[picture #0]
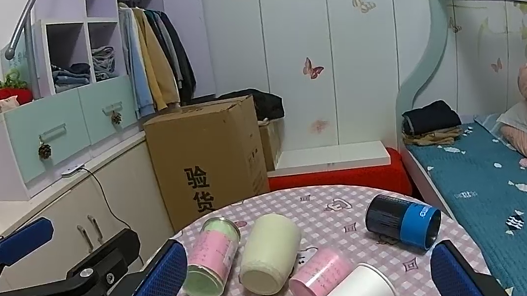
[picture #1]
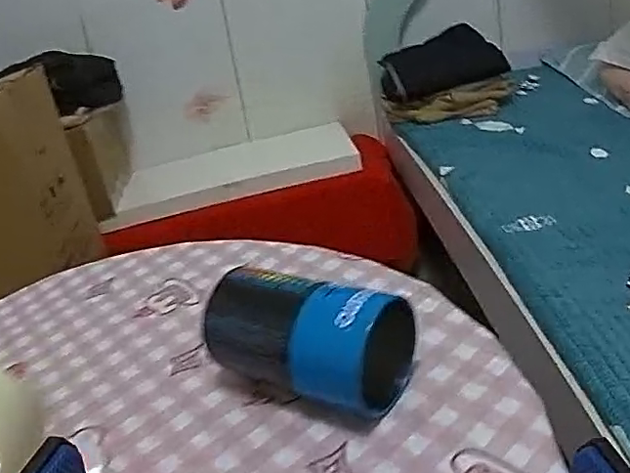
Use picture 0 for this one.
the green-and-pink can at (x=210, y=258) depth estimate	0.392 meters
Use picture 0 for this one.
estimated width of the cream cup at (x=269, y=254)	0.076 meters
